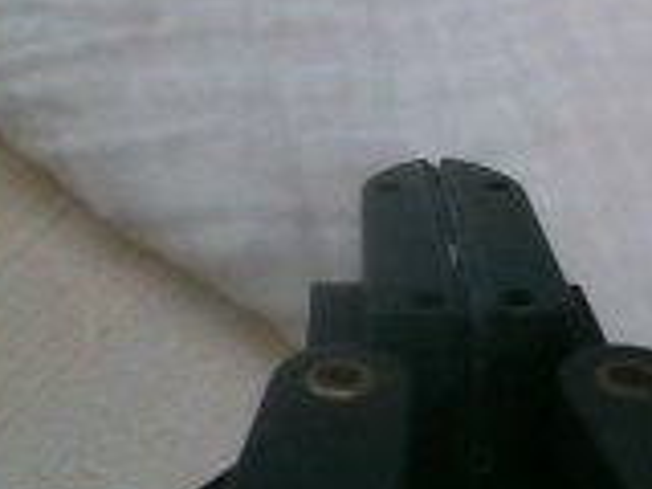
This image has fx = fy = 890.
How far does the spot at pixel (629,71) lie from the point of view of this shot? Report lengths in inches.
From where the picture was taken, the spot at pixel (629,71) is about 4.7in away.

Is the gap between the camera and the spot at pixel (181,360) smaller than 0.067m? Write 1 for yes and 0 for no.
0

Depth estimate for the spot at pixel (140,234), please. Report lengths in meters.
Seen from the camera, the spot at pixel (140,234) lies at a depth of 0.108m.

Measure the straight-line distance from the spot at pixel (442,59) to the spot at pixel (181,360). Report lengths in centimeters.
Between the spot at pixel (442,59) and the spot at pixel (181,360), the distance is 5.3cm.

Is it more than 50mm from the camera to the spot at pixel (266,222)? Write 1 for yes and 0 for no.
1

